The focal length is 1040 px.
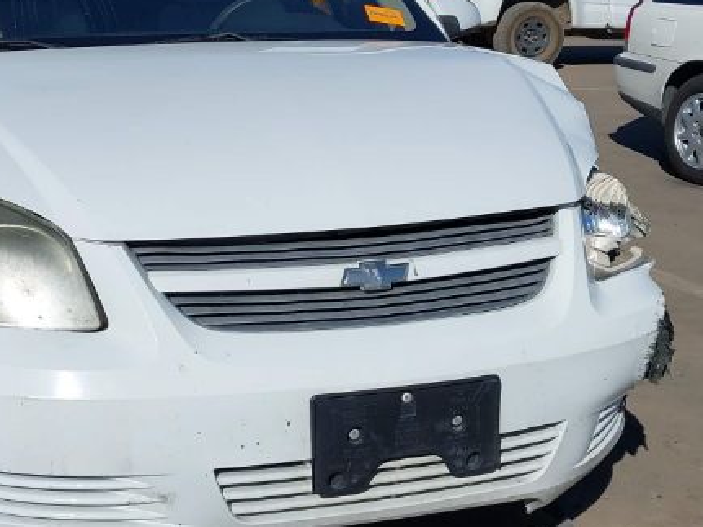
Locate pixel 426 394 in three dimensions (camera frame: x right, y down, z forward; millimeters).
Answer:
(132, 233, 1891)

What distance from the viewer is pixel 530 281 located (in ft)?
6.86

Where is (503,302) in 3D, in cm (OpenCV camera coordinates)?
(29, 7, 205)

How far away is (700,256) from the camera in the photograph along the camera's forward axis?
531cm

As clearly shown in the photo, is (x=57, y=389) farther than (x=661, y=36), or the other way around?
(x=661, y=36)

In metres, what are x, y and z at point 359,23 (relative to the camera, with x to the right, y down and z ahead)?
(0.02, -0.70, 3.05)

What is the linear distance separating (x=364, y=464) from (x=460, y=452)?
7.5 inches

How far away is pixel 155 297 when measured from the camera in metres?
1.80

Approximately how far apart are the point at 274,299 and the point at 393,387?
10.3 inches

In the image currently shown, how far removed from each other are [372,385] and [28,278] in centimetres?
64

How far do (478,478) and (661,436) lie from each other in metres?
1.44

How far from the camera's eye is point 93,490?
1.79 meters

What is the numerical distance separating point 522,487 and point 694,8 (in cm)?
566

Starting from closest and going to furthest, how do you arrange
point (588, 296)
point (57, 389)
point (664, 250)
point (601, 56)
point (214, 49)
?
point (57, 389), point (588, 296), point (214, 49), point (664, 250), point (601, 56)

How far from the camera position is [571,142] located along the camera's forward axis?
2.32 m

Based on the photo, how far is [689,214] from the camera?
6.21m

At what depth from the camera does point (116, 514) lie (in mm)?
1823

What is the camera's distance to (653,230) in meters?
5.80

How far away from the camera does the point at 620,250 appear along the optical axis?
2.36 m

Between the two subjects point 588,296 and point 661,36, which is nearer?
point 588,296

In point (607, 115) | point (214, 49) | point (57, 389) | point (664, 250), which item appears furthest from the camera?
point (607, 115)

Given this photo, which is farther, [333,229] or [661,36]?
[661,36]

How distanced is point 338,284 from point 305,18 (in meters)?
1.37
